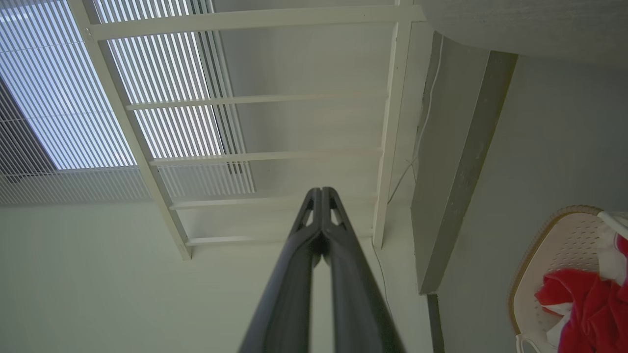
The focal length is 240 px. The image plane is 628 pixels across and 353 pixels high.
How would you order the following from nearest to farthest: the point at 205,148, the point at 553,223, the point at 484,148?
1. the point at 553,223
2. the point at 484,148
3. the point at 205,148

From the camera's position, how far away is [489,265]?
675 millimetres

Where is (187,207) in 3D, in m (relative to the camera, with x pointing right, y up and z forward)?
(-0.497, -0.127, 0.940)

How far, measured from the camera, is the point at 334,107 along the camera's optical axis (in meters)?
0.976

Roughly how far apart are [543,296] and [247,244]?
0.961m

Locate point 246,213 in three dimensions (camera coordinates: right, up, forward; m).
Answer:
(-0.303, -0.173, 1.086)

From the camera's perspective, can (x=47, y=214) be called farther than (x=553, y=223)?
Yes

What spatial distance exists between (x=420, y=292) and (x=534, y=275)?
0.692 metres

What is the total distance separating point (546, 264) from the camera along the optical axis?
0.393 metres

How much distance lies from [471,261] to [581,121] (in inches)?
20.41

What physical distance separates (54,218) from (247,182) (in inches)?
38.86

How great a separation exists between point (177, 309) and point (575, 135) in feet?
4.450

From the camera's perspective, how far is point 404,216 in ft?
3.568

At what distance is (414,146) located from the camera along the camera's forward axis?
102.2 centimetres

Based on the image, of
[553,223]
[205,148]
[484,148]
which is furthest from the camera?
[205,148]

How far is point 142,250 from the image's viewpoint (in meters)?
1.058

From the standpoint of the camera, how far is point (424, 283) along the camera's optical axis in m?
0.980

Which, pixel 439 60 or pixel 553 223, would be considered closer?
pixel 553 223

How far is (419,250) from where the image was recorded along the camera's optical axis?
1.011 m

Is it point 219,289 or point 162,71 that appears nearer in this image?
point 162,71

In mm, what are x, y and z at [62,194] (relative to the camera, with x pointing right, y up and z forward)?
(-1289, -100, 1176)

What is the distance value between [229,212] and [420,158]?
847mm

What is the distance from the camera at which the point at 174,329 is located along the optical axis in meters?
0.974
